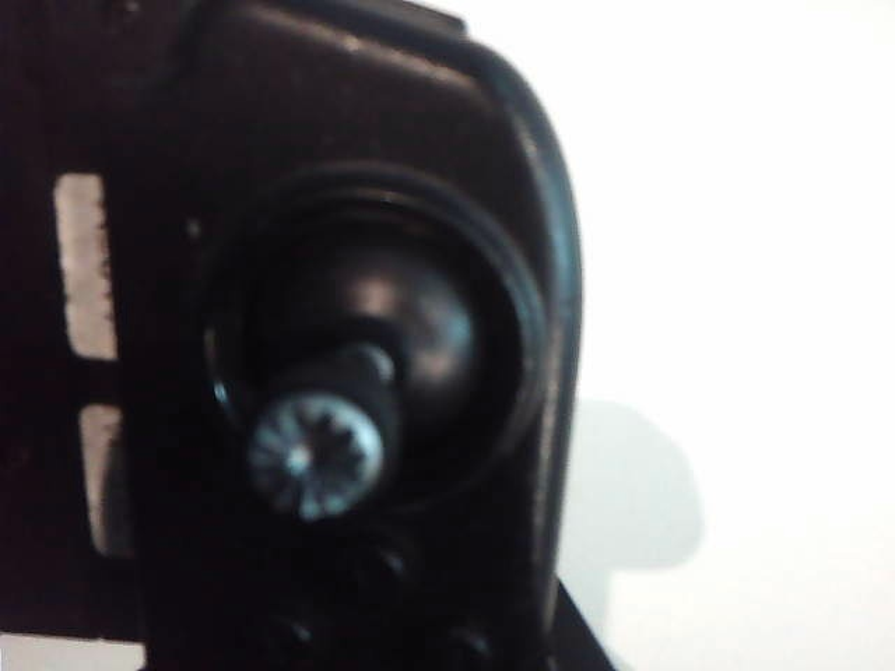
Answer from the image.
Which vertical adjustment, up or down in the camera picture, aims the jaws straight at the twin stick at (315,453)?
up
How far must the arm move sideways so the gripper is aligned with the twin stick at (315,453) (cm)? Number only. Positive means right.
-0.4
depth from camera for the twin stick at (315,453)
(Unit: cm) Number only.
5.8
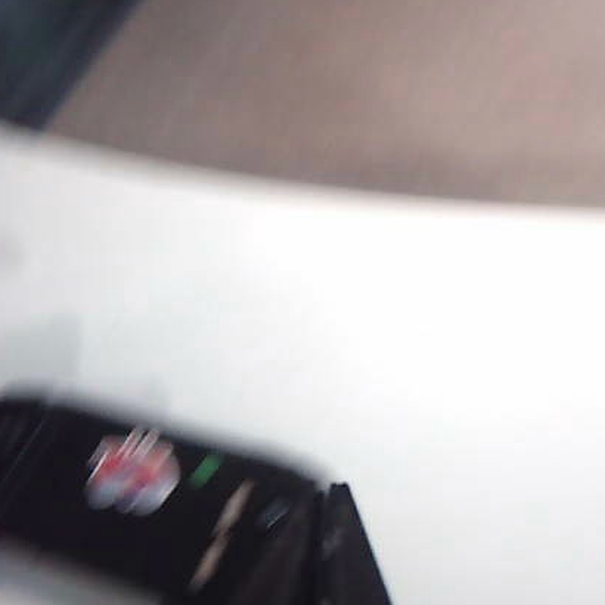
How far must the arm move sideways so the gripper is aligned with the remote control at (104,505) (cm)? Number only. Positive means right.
-13.9
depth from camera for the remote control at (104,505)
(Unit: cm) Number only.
34.0
